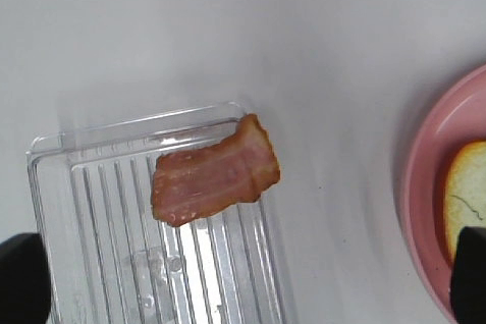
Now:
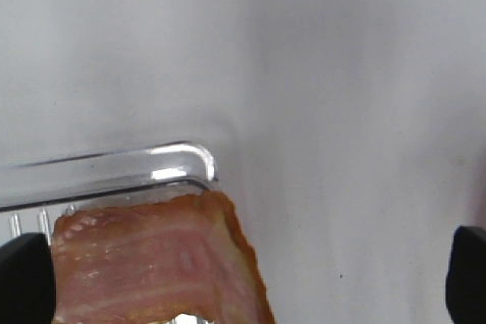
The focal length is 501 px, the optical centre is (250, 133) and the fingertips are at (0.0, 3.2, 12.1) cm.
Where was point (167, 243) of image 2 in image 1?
[220, 166]
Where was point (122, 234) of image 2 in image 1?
[195, 164]
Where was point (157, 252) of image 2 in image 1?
[215, 172]
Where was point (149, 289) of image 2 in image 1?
[212, 193]
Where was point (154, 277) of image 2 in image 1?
[214, 186]
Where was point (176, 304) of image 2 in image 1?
[227, 199]
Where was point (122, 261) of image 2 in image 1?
[196, 179]
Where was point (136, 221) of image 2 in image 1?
[202, 156]
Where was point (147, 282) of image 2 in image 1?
[210, 189]
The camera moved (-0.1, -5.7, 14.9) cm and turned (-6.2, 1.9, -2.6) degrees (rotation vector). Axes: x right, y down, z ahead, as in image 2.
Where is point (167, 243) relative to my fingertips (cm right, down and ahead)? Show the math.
In image 1: (220, 166)
Lens distortion: small
Corrected for the turn = (220, 166) rotated by (6.2, -1.9, 2.6) degrees = (203, 110)
Shift in y = 110 - 243 = -133 px
Pixels from centre = 110 - 133 = -23 px
Depth = (focal length · move down - pixels from centre · move ahead) / shift = (501 · (-5.7) - (-23) · 14.9) / (-133) = (-2855.7 - (-342.7)) / (-133) = -2513 / (-133) = 18.9 cm
Right of the camera = (x - centre x) · depth / focal length = (167 - 250) · 18.9 / 501 = -3.1 cm
Down from the camera = (y - centre y) · depth / focal length = (243 - 133) · 18.9 / 501 = 4.1 cm
Offset = (right, down, depth) - fingertips = (-3.1, 4.1, 18.9) - (0.0, 3.2, 12.1) = (-3.1, 0.9, 6.8) cm
Would closing now pinch that exact spot? no
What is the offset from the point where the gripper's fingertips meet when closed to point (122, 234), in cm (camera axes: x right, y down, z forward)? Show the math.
In image 1: (195, 164)
Lens distortion: small
Corrected for the turn = (195, 164) rotated by (6.2, -1.9, 2.6) degrees = (178, 107)
Shift in y = 107 - 234 = -127 px
Pixels from centre = 107 - 133 = -26 px
Depth = (focal length · move down - pixels from centre · move ahead) / shift = (501 · (-5.7) - (-26) · 14.9) / (-127) = (-2855.7 - (-387.4)) / (-127) = -2468.3 / (-127) = 19.4 cm
Right of the camera = (x - centre x) · depth / focal length = (122 - 250) · 19.4 / 501 = -5.0 cm
Down from the camera = (y - centre y) · depth / focal length = (234 - 133) · 19.4 / 501 = 3.9 cm
Offset = (right, down, depth) - fingertips = (-5.0, 3.9, 19.4) - (0.0, 3.2, 12.1) = (-5.0, 0.7, 7.3) cm
Would closing now pinch that exact spot? no
